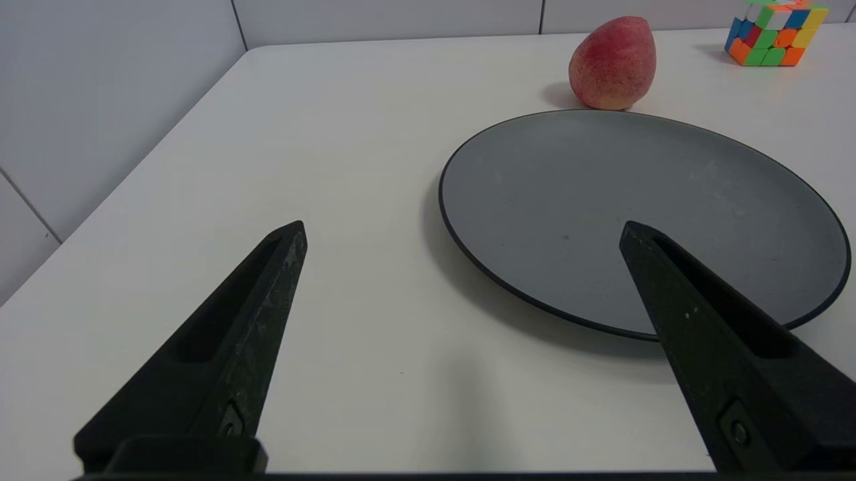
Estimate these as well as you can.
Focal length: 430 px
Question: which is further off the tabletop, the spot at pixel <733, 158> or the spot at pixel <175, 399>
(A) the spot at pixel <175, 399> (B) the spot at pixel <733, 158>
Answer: (A)

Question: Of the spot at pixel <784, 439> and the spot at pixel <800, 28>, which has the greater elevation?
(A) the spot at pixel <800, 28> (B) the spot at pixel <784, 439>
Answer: (B)

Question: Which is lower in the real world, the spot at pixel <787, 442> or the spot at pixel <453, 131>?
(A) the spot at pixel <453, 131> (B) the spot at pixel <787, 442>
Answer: (A)

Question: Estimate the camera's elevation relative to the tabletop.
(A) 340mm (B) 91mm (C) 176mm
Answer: (C)

